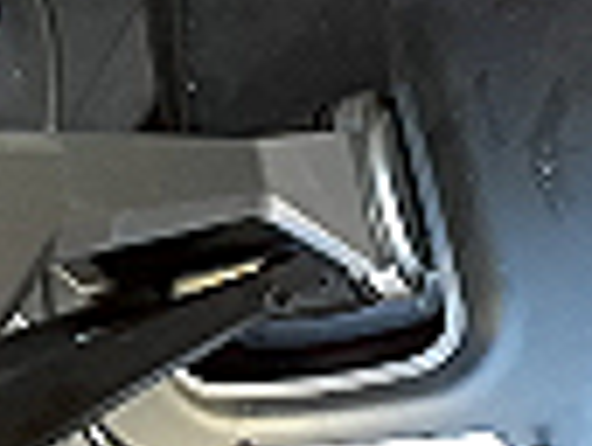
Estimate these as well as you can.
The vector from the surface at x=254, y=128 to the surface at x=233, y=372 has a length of 18 cm.
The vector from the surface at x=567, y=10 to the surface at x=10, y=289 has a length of 36 cm.
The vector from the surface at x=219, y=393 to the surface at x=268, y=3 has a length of 30 cm.
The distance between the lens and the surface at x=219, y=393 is 43 cm.
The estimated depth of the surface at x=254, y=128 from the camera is 47 cm.
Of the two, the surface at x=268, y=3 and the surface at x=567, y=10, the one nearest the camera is the surface at x=567, y=10.
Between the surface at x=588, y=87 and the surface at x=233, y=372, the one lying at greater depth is the surface at x=233, y=372.
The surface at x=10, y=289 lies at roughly 13 cm from the camera.
